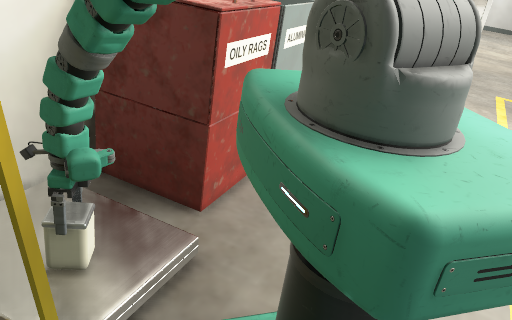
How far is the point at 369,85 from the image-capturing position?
0.38 metres

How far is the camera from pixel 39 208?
119.3 centimetres

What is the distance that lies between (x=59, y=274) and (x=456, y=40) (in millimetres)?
919

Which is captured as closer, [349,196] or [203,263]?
[349,196]

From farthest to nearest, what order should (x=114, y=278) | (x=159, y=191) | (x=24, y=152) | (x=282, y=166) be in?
(x=159, y=191), (x=114, y=278), (x=24, y=152), (x=282, y=166)

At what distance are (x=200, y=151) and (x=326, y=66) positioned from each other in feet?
3.20

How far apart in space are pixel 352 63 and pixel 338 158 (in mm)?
85

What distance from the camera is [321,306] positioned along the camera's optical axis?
50.9 cm

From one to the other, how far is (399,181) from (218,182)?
1170 mm

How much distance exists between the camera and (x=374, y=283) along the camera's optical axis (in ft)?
1.06

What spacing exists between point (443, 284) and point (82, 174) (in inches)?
29.13

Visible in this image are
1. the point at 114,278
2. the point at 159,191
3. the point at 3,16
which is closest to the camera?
the point at 114,278

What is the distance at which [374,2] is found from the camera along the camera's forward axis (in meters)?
0.36

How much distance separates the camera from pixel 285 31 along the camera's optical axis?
1604 millimetres

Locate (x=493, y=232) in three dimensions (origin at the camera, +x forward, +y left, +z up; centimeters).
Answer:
(31.2, -16.6, -5.1)

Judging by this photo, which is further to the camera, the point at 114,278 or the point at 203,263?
the point at 203,263

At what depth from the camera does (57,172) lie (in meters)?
0.89

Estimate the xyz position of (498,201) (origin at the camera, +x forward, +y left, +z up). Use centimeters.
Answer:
(33.1, -18.0, -3.1)

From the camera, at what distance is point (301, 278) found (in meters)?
0.53

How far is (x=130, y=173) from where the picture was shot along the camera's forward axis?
1.51 m

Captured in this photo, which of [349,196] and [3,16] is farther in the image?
[3,16]

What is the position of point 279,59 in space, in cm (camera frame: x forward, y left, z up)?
(163.6, -8.6, 36.9)

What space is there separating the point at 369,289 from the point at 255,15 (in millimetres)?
1151
